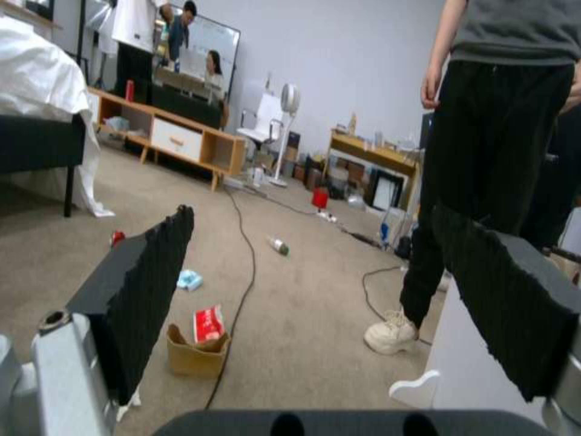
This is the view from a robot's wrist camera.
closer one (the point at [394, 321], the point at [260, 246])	The point at [394, 321].
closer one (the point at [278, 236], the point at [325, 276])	The point at [325, 276].
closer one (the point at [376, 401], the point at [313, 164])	The point at [376, 401].
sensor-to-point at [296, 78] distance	17 ft.
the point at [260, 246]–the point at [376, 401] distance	3 ft.
